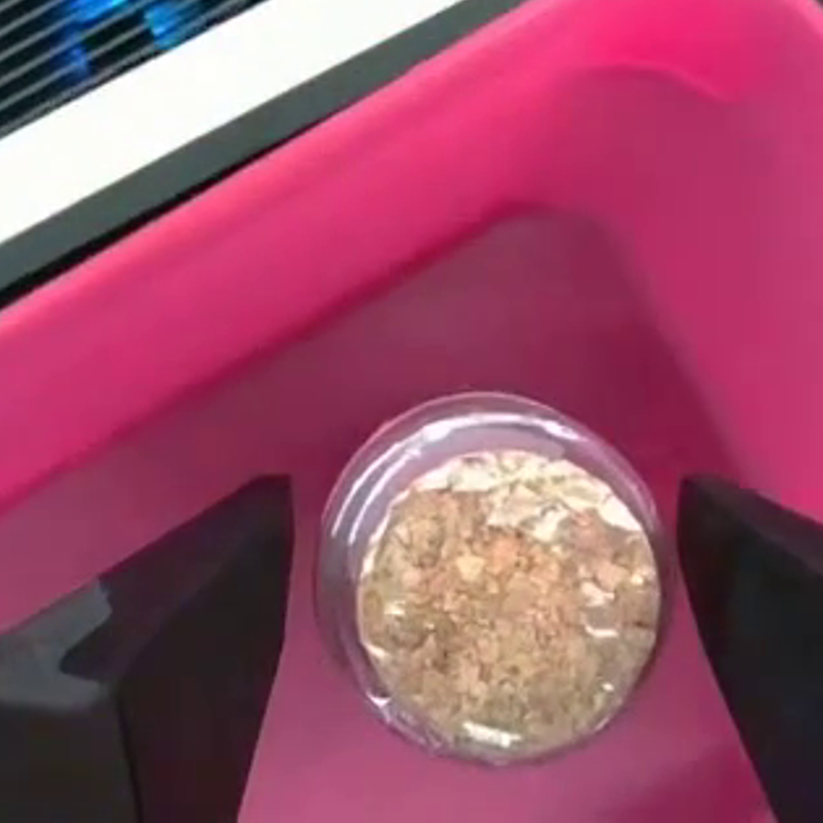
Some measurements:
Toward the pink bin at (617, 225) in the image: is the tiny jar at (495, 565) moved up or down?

up

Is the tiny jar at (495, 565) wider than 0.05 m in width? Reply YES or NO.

NO

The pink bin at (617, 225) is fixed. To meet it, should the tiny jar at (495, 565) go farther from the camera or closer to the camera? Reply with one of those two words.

farther

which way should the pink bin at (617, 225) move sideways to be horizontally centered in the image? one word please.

left

